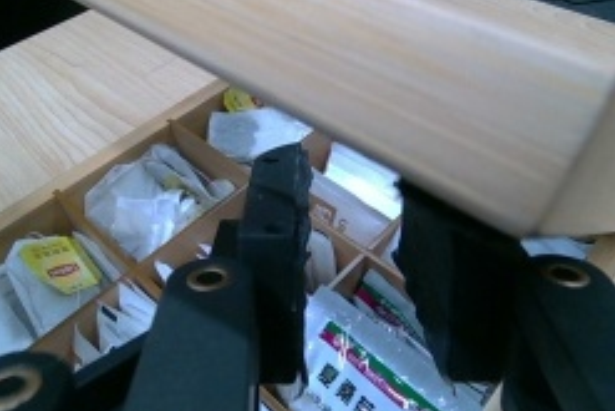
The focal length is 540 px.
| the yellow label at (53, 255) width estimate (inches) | 0.8 |
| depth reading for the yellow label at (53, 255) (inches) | 9.7 |
